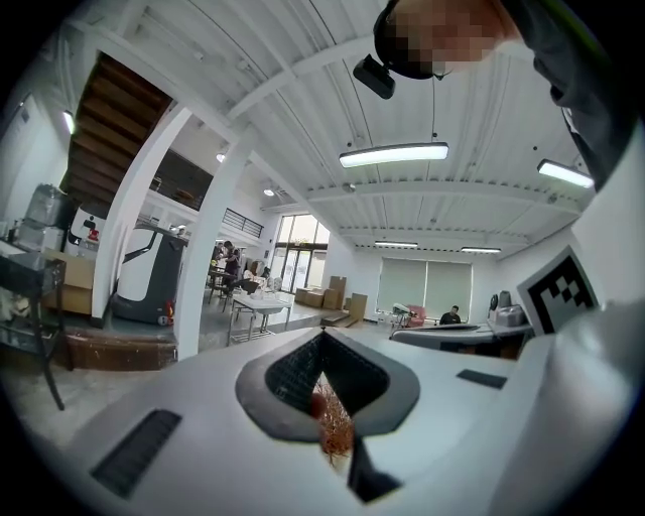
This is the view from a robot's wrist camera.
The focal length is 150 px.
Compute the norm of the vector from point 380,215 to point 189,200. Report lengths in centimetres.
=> 708 cm
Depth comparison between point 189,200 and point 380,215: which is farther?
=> Point 189,200
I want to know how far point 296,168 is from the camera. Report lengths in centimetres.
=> 226 cm
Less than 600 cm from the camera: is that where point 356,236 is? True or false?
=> True
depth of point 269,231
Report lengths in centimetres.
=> 621 cm
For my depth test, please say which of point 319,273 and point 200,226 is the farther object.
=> Point 319,273
